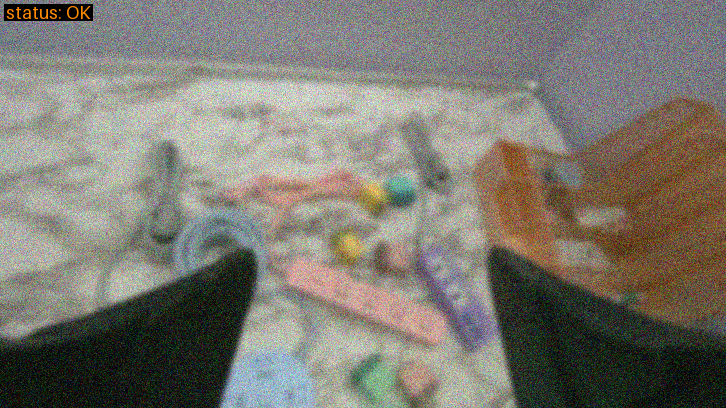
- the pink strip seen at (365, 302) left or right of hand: left
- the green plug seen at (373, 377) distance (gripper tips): 39.3 cm
